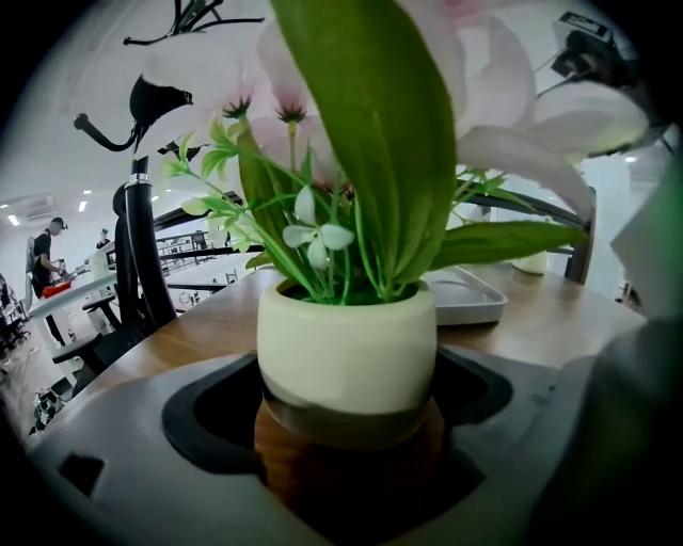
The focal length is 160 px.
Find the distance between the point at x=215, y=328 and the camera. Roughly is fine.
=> roughly 16 cm
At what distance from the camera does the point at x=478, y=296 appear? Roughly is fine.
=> roughly 21 cm
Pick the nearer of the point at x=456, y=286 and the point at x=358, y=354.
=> the point at x=358, y=354
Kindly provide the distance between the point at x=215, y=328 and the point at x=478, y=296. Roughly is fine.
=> roughly 37 cm
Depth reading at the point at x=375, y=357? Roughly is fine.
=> roughly 7 cm
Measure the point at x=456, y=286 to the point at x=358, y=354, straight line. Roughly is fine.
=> roughly 27 cm
